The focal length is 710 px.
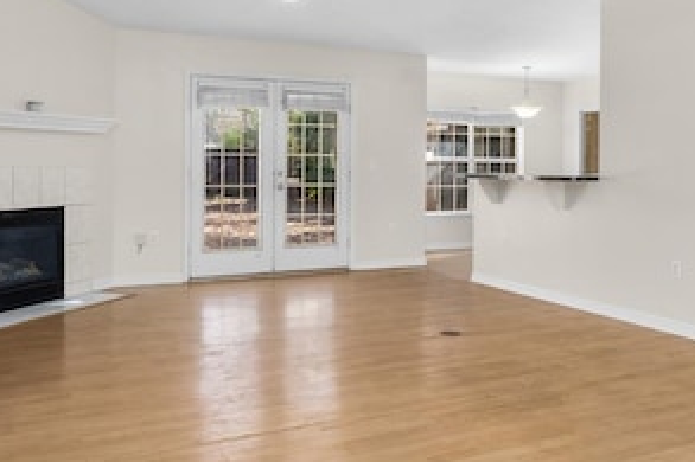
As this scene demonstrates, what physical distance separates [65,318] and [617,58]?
15.3 ft

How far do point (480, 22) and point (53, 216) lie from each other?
14.8 feet

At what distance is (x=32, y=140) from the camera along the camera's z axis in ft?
19.7

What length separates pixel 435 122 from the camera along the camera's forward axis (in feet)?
31.9

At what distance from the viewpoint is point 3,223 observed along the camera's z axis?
5803 millimetres

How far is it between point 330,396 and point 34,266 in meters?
3.57

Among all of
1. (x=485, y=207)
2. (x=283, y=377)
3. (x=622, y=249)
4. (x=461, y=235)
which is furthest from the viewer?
(x=461, y=235)

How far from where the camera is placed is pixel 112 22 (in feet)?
22.7

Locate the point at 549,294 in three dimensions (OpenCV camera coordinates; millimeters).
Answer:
(1758, 542, 6061)

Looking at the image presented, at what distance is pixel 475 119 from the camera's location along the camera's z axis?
32.5 ft

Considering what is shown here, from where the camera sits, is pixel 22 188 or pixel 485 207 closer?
pixel 22 188

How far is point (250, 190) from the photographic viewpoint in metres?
7.77

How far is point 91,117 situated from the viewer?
6.57m

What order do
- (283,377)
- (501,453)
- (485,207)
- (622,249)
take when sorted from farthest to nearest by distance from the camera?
(485,207)
(622,249)
(283,377)
(501,453)

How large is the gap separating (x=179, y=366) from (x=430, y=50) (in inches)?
205

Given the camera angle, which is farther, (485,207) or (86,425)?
(485,207)

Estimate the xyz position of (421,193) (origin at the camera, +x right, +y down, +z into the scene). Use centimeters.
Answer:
(91, -47, 847)

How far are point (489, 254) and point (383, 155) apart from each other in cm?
193

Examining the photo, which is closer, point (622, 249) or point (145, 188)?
point (622, 249)

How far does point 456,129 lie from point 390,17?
3180 millimetres

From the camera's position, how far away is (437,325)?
5.24m

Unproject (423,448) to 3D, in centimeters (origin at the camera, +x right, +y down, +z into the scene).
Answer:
(32, 88, 297)

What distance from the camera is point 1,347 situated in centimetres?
481
